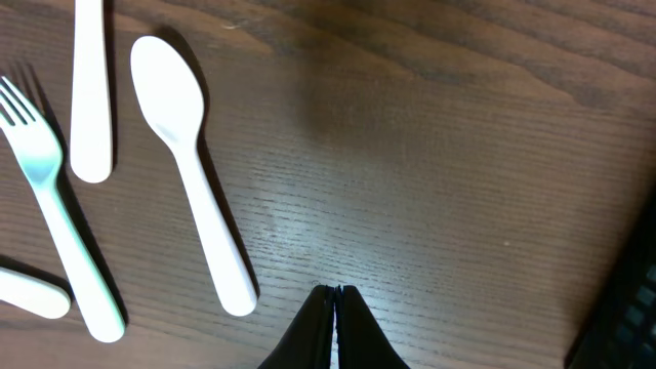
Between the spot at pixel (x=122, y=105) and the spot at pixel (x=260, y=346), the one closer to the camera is the spot at pixel (x=122, y=105).
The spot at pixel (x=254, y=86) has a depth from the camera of 6.9 inches.
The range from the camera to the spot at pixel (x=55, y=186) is 7.2 inches.
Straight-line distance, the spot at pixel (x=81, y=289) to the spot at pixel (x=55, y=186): 2.5 inches.
